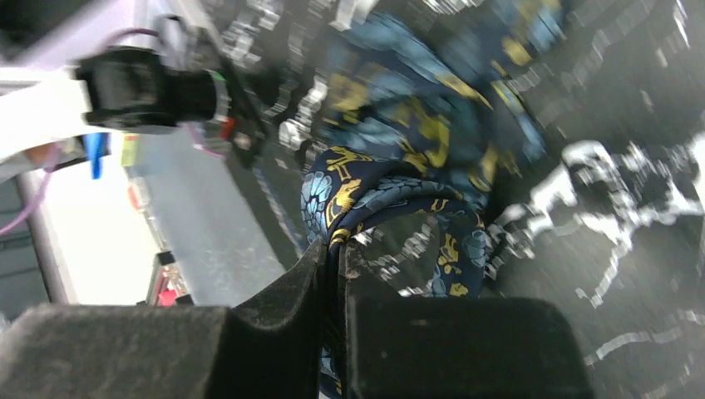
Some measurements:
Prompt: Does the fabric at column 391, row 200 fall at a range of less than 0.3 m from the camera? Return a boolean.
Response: True

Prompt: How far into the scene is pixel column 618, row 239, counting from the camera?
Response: 0.192 m

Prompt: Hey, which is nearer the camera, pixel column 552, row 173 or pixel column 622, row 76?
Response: Pixel column 622, row 76

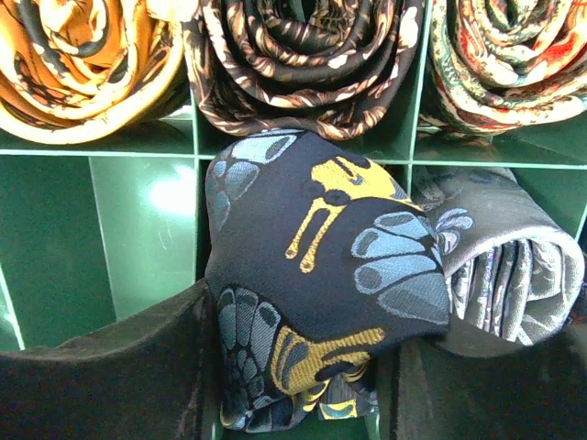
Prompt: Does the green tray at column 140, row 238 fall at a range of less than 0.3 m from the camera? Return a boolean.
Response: True

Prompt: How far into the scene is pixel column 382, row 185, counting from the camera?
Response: 0.093 m

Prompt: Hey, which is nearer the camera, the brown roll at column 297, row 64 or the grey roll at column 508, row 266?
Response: The brown roll

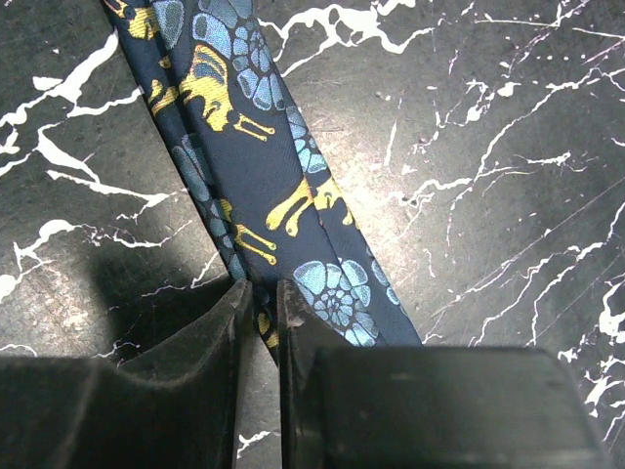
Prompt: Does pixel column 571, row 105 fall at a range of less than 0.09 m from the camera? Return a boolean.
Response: False

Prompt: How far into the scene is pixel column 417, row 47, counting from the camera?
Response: 0.176 m

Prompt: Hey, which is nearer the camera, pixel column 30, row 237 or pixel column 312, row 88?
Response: Pixel column 30, row 237

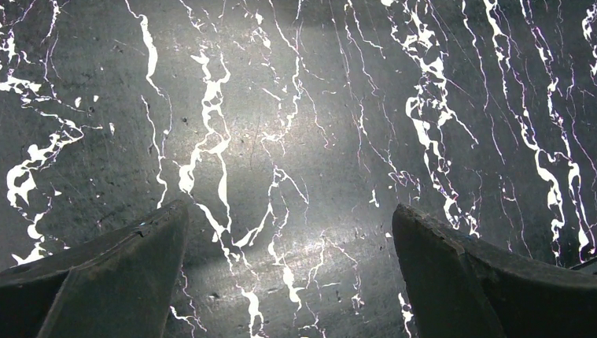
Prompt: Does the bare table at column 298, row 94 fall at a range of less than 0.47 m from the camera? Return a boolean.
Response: True

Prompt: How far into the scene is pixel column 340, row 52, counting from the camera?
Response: 0.308 m

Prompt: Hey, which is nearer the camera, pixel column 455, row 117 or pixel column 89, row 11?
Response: Pixel column 89, row 11

